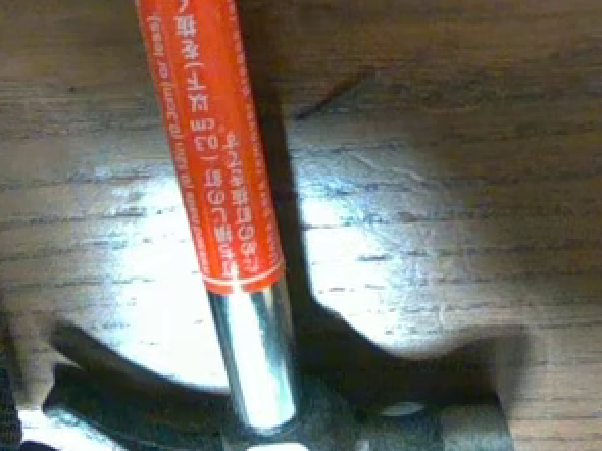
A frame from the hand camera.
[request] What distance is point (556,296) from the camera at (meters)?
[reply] about 0.09 meters
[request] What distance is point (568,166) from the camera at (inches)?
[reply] about 3 inches
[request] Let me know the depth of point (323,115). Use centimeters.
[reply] about 8 centimeters
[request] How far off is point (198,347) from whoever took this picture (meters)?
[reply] about 0.10 meters
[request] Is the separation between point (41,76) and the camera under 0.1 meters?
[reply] yes
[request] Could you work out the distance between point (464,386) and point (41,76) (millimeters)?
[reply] about 71 millimeters
